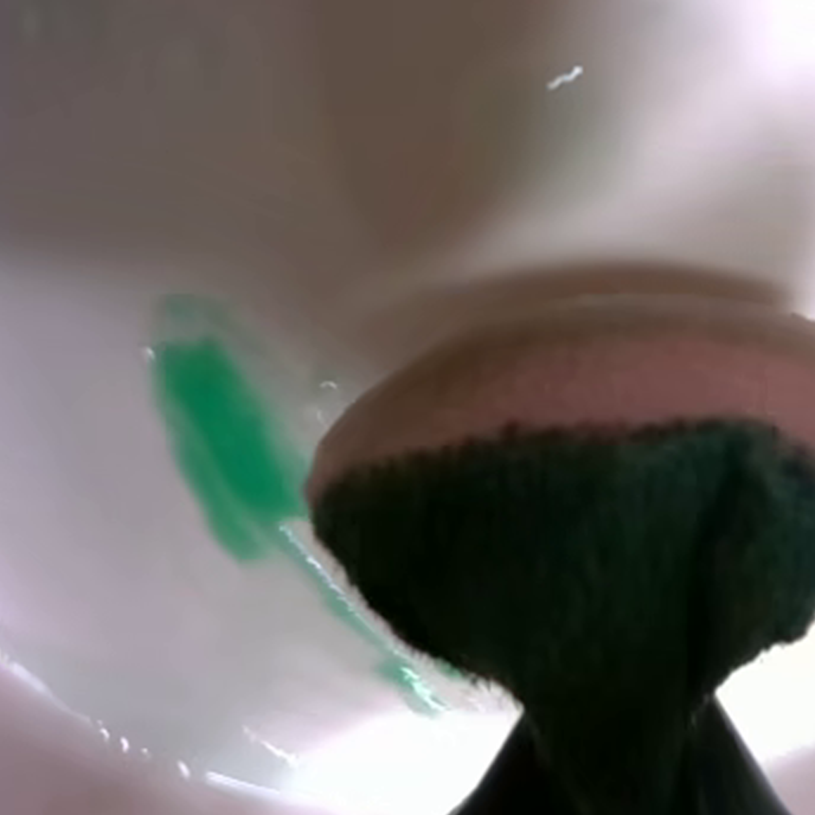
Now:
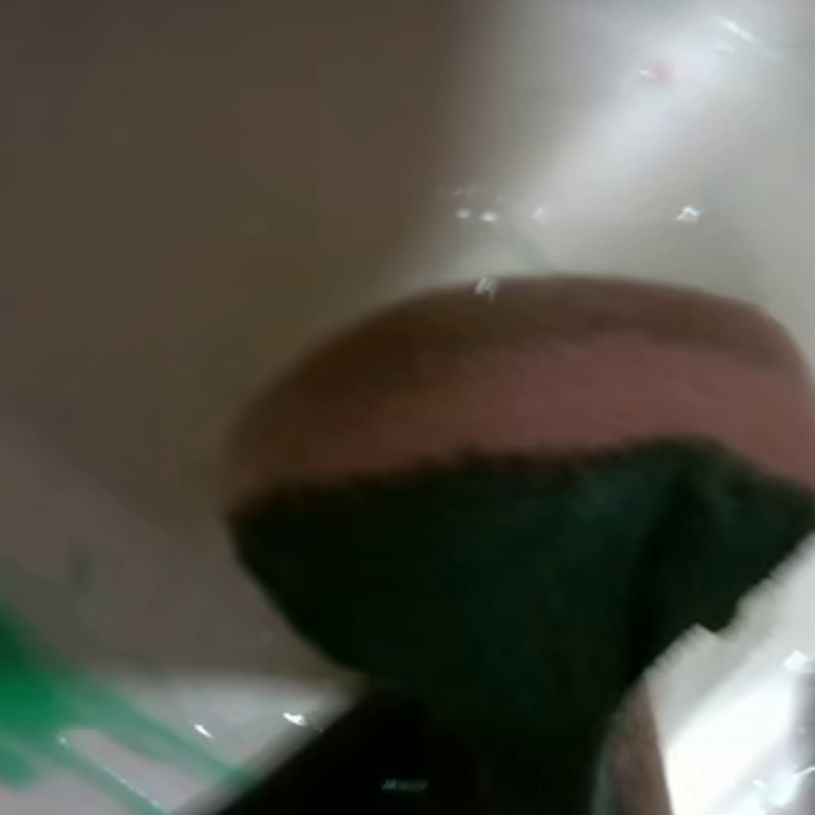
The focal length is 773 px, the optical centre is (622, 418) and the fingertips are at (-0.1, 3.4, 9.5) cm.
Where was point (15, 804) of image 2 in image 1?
[242, 578]
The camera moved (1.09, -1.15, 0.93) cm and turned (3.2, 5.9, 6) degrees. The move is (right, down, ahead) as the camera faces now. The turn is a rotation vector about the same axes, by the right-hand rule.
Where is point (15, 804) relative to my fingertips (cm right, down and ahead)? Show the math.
Same point in image 1: (242, 578)
Lens distortion: small
Without the rotation = (242, 578) rotated by (-3.2, -5.9, -6) degrees = (154, 681)
Shift in x = 154 − 15 = 139 px
Pixels from centre = 154 − 622 = -468 px
Depth = (focal length × move right − pixels from centre × move ahead) ÷ shift = (773 × 1.09 − (-468) × 0.93) ÷ 139 = (842.57 − (-435.24)) ÷ 139 = 1277.81 ÷ 139 = 9.2 cm
Right of the camera = (x − centre x) × depth ÷ focal length = (15 − 622) × 9.2 ÷ 773 = -7.2 cm
Down from the camera = (y − centre y) × depth ÷ focal length = (804 − 418) × 9.2 ÷ 773 = 4.6 cm
From the fingertips = (right, down, depth) − fingertips = (-7.2, 4.6, 9.2) − (-0.1, 3.4, 9.5) = (-7.1, 1.2, -0.3) cm
Between the fingers? no
